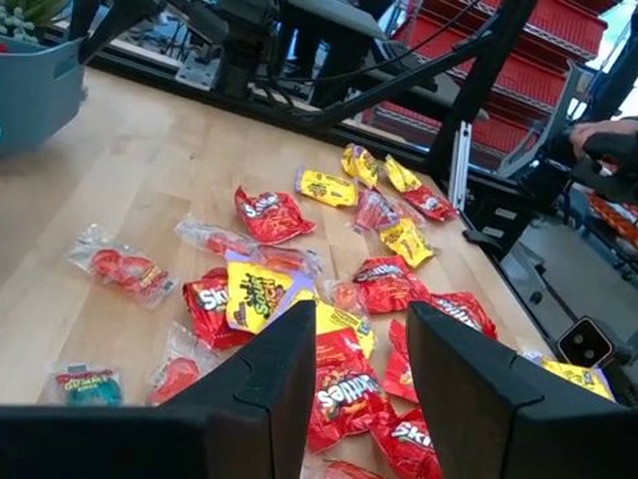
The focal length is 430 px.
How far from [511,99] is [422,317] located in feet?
10.33

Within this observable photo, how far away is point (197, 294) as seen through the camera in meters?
0.29

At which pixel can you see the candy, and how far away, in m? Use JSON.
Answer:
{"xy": [259, 294], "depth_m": 0.317}

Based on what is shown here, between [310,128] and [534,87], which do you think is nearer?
[310,128]

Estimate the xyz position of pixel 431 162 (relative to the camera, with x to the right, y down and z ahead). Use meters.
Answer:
(0.198, -0.134, 0.755)

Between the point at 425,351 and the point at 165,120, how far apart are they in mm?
536

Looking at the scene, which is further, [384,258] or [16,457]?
[384,258]

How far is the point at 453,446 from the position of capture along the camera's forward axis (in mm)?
78

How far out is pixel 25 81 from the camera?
0.30 metres

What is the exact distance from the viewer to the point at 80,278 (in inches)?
11.45

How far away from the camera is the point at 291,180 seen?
1.769ft

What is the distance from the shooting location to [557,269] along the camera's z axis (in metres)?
2.88

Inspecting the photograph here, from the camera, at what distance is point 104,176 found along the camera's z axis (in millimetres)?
402

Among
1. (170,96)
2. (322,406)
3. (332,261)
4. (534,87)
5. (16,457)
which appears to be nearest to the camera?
(16,457)

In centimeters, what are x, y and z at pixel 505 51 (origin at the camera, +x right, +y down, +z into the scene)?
(28.7, -28.9, 65.4)

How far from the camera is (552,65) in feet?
9.47

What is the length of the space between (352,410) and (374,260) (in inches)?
7.48

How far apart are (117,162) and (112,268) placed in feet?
0.56
